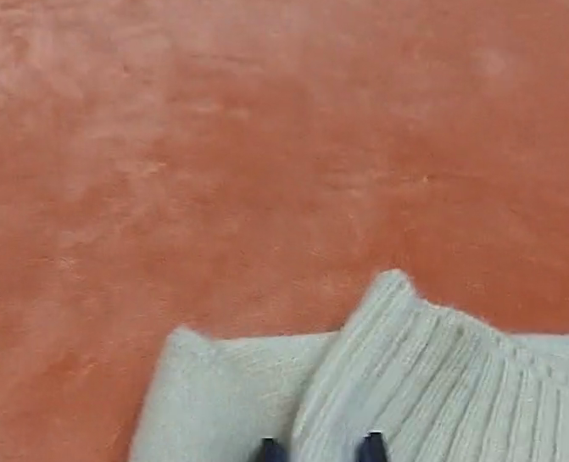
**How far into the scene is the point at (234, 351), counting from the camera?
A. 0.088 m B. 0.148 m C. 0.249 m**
B. 0.148 m

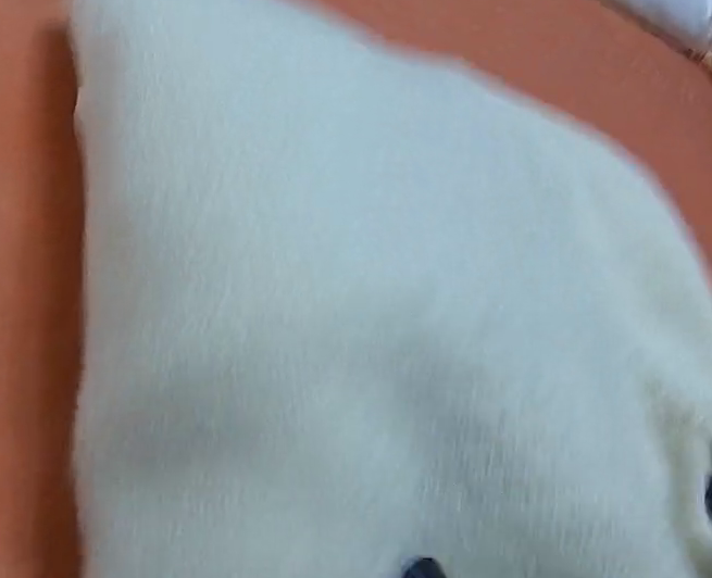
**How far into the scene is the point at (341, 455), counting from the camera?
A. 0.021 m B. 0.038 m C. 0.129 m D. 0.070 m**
C. 0.129 m

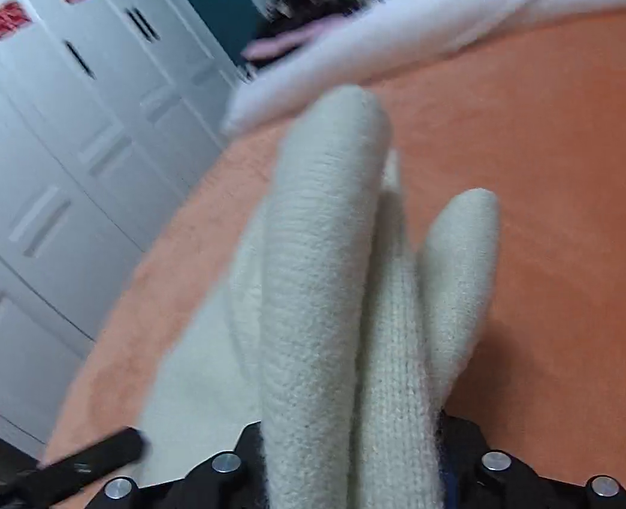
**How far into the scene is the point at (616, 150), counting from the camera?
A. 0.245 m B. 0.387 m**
A. 0.245 m

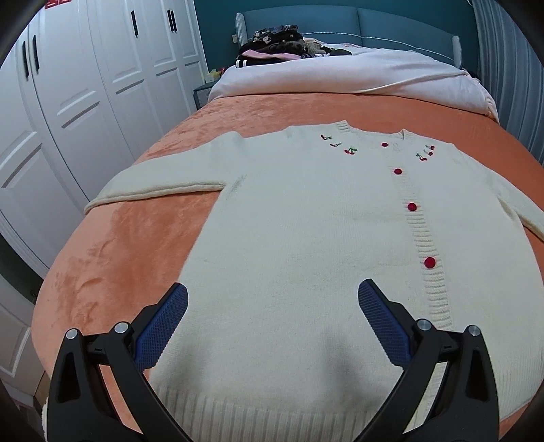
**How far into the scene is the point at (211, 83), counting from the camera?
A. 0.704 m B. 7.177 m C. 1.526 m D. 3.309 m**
C. 1.526 m

